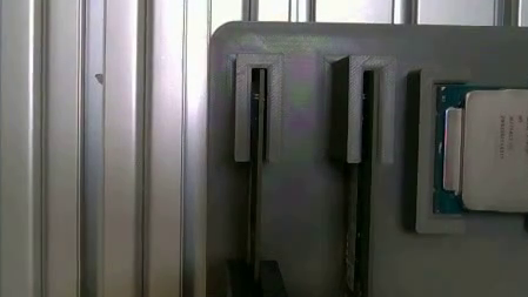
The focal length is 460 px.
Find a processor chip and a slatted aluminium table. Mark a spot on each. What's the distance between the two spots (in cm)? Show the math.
Processor chip: at (507, 152), depth: about 15.8 cm
Slatted aluminium table: at (51, 142), depth: about 17.9 cm
Offset in the image plane: about 16.4 cm
Depth offset = 17.9 - 15.8 = 2.1 cm
Distance = sqrt(offset in the image plane^2 + depth offset^2) = sqrt(16.4^2 + 2.1^2) = 16.5 cm
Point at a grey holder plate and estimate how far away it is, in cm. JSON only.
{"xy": [305, 223], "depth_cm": 17.2}
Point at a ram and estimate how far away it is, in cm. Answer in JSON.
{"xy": [254, 194], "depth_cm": 16.6}
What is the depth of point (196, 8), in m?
0.178
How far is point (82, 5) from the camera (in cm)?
17.8
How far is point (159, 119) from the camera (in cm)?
17.9
